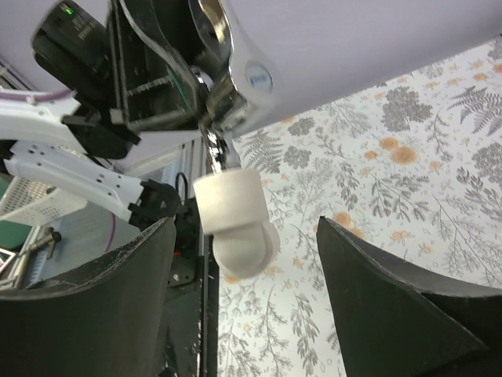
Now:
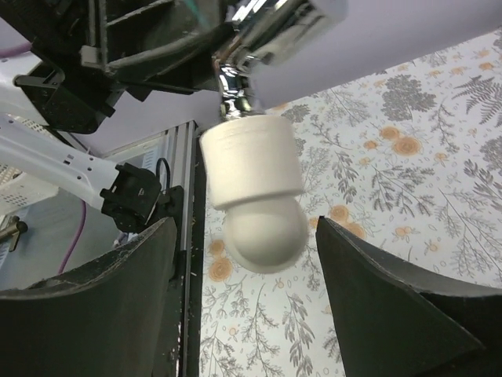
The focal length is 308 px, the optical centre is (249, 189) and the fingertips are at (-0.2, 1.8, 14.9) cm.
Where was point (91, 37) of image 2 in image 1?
[117, 100]
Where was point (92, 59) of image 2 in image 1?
[118, 118]
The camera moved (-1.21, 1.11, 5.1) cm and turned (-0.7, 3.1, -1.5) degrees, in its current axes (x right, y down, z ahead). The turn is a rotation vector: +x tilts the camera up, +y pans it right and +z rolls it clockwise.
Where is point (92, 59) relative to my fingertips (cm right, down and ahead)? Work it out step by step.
Same point in image 1: (118, 118)
Lens distortion: small
Without the rotation = (118, 118) rotated by (0.7, -3.1, 1.5) degrees = (99, 108)
Shift in y = 108 - 59 = 49 px
Pixels from centre = 108 - 189 = -81 px
Depth = (focal length * move down - pixels from centre * move ahead) / shift = (308 * 1.11 - (-81) * 5.1) / 49 = (341.88 - (-413.1)) / 49 = 754.98 / 49 = 15.4 cm
Right of the camera ~ -8.0 cm
Down from the camera ~ -6.6 cm
Offset = (right, down, depth) - fingertips = (-8.0, -6.6, 15.4) - (-0.2, 1.8, 14.9) = (-7.8, -8.4, 0.5) cm
Is that point where the fingertips would close? no
